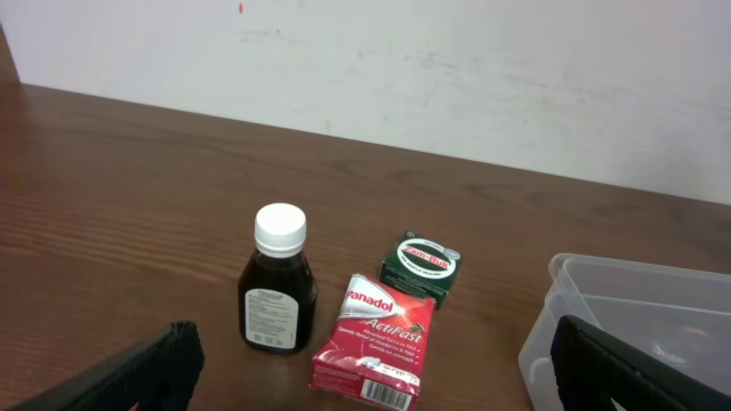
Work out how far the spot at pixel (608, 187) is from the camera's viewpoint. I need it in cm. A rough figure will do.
Depth: 63 cm.
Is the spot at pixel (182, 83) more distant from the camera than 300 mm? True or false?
True.
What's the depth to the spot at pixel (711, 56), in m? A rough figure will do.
Roughly 0.52 m.
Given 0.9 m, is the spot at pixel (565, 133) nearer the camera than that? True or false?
True.
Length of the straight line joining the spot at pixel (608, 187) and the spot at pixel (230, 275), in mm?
The distance is about 618 mm.
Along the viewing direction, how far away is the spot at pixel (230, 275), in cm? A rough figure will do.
It's about 32 cm away.
